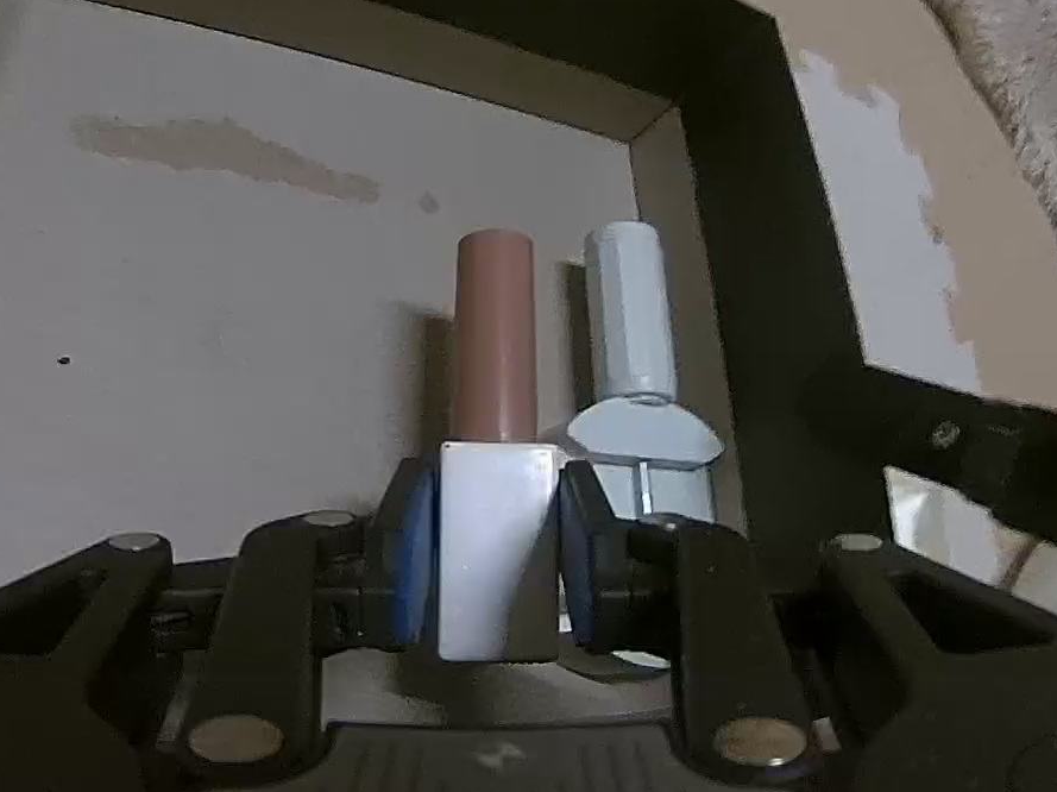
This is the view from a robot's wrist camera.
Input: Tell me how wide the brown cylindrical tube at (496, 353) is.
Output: 1.4 centimetres
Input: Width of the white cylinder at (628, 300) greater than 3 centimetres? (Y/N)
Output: N
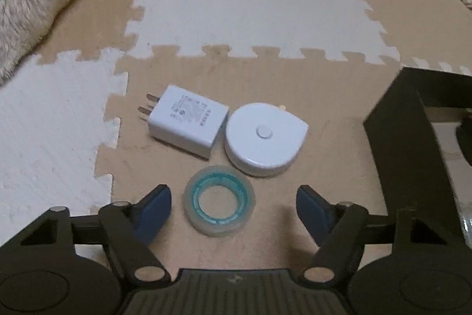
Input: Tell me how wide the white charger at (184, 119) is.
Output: 4.9 centimetres
